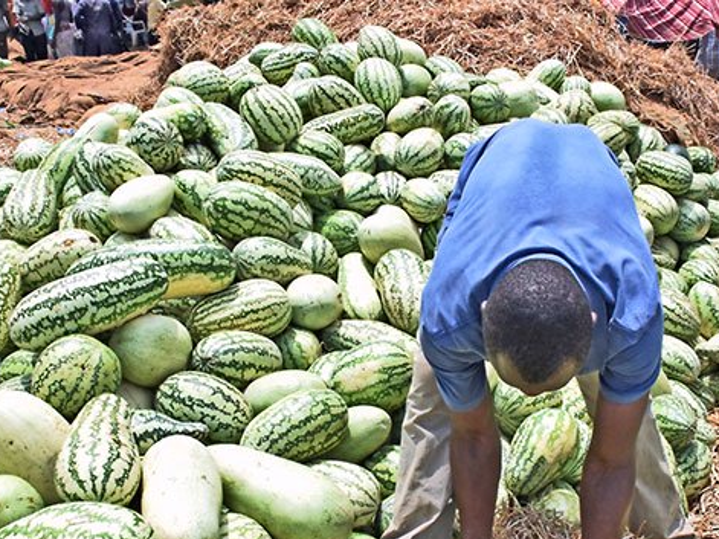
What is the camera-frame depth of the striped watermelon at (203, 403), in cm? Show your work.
Opposite edges: (165, 379), (245, 428)
True span across the view ≈ 35.1 cm
Span in pixels = √((245 − 165)² + (428 − 379)²) = 94 px
Focal length ≈ 880 px
Distance from the camera = focal length × true span ÷ span in pixels = 880 × 35.1 ÷ 94 = 328.6 cm
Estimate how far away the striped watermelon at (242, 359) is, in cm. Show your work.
Opposite edges: (201, 339), (280, 370)
True span across the view ≈ 33.9 cm
Span in pixels = √((280 − 201)² + (370 − 339)²) = 85 px
Distance from the camera = focal length × true span ÷ span in pixels = 880 × 33.9 ÷ 85 = 351.0 cm
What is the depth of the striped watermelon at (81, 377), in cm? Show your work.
Opposite edges: (48, 345), (114, 392)
True span across the view ≈ 28.5 cm
Span in pixels = √((114 − 48)² + (392 − 345)²) = 81 px
Distance from the camera = focal length × true span ÷ span in pixels = 880 × 28.5 ÷ 81 = 309.6 cm
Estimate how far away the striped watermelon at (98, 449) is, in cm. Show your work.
Opposite edges: (102, 393), (102, 503)
True span across the view ≈ 34.0 cm
Span in pixels = 503 − 393 = 110 px
Distance from the camera = focal length × true span ÷ span in pixels = 880 × 34.0 ÷ 110 = 272.0 cm
